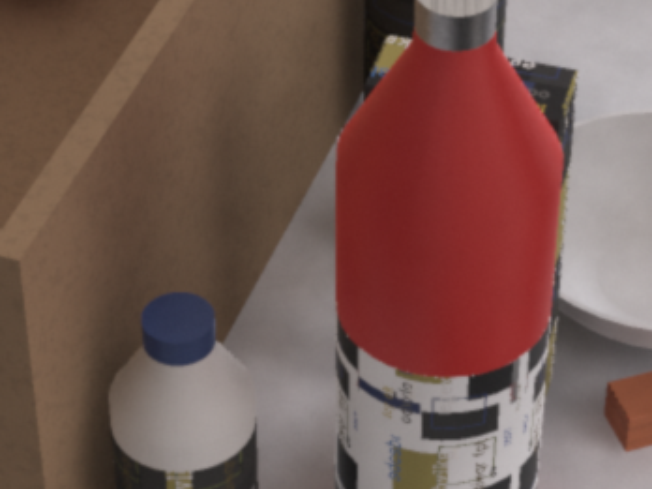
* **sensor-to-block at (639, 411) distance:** 1142 mm.
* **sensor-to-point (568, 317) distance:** 1220 mm.
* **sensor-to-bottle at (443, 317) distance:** 951 mm.
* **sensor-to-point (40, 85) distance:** 1350 mm.
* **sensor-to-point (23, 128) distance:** 1323 mm.
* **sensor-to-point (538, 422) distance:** 1030 mm.
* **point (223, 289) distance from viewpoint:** 1187 mm.
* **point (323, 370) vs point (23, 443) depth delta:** 195 mm.
